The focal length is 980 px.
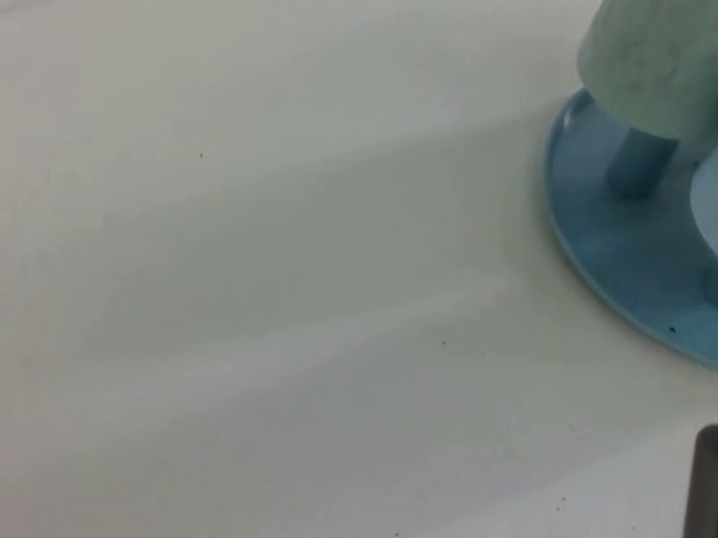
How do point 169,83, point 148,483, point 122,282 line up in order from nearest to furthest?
1. point 148,483
2. point 122,282
3. point 169,83

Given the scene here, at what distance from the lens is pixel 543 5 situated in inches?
22.42

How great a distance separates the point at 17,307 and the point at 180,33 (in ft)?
0.629

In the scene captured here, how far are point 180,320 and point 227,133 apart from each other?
4.52 inches

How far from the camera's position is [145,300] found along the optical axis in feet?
1.386

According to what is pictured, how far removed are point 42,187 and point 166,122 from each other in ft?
0.227

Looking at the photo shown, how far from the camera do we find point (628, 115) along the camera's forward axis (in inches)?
15.81

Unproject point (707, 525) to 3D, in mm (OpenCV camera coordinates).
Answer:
(37, 28, 105)

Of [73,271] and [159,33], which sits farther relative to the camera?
[159,33]

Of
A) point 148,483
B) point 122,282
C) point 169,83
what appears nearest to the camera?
point 148,483

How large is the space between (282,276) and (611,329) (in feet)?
0.478

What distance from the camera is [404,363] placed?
1.337ft

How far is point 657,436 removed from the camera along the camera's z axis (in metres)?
0.390

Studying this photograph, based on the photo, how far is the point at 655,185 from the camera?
0.453 metres

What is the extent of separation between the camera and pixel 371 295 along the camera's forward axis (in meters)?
0.430

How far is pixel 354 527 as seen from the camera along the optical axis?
1.189 feet

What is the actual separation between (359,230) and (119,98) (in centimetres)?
14.8

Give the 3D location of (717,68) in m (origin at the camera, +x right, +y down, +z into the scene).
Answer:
(0.138, -0.077, 0.374)

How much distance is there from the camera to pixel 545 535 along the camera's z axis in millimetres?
362

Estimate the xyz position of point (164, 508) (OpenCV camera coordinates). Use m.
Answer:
(-0.071, 0.088, 0.364)

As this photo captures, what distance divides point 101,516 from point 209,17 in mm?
295

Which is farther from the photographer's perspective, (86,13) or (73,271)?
(86,13)

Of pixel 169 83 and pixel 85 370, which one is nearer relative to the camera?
pixel 85 370
